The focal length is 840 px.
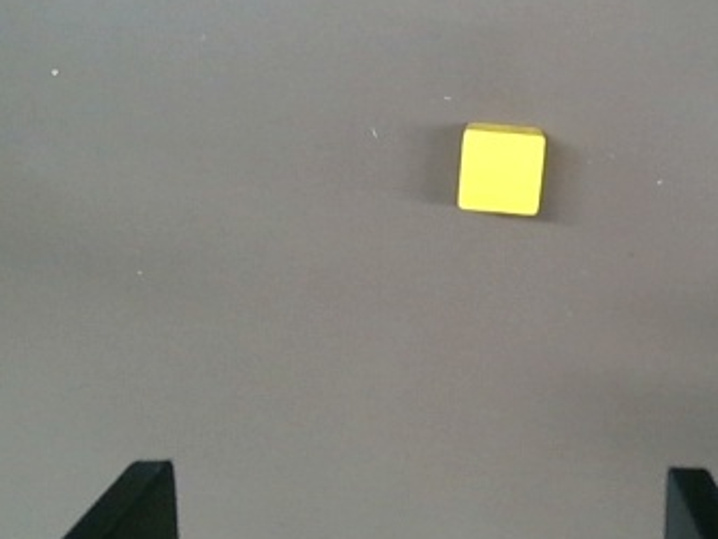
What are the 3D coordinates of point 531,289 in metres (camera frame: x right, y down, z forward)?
(0.118, 0.014, 0.566)

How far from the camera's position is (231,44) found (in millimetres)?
560

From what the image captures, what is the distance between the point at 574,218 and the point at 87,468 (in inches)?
15.81

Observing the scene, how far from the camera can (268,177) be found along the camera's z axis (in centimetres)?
58.0

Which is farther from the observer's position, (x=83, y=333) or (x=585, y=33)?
(x=83, y=333)

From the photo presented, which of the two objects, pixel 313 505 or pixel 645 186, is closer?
pixel 645 186

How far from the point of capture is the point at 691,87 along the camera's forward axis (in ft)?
1.672

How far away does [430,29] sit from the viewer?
532mm

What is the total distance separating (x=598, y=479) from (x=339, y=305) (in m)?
0.222

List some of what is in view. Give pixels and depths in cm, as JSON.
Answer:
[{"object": "yellow cube", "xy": [501, 171], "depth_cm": 50.1}]

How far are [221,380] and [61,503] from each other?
0.161 meters

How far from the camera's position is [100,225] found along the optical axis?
0.611 meters

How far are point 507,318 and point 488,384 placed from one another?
0.167 feet

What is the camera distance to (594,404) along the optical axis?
0.579 metres

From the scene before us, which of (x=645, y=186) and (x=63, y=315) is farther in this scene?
(x=63, y=315)

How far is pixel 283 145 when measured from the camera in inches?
22.50

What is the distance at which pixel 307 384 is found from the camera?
24.20 inches

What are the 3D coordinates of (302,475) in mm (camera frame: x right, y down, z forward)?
(-38, 148, 634)
